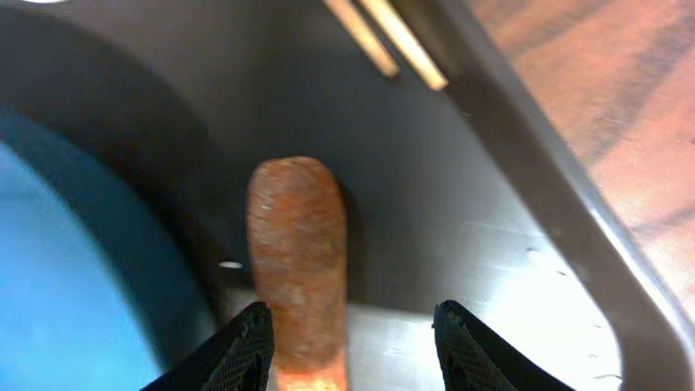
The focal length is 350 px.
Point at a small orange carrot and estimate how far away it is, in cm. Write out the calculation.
Pixel: (297, 250)
Edge pixels: (253, 274), (347, 273)
Size in the image = √((347 − 253)² + (274 − 273)²) = 94 px
Actual size ≈ 2.7 cm
Depth = focal length × actual size ÷ size in the image = 350 × 2.7 ÷ 94 = 10.1 cm
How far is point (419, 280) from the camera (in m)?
0.12
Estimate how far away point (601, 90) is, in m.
0.10
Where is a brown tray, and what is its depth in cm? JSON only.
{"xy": [467, 218], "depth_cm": 10.9}
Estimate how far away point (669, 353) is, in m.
0.10
